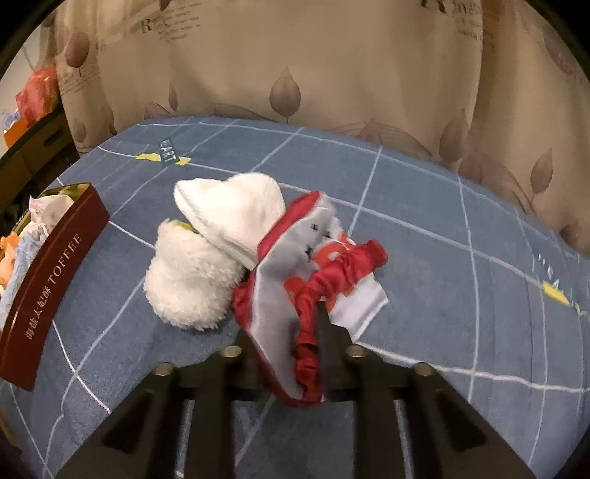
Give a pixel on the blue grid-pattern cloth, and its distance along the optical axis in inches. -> (443, 295), 5.7in
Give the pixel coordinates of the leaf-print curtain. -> (295, 55)
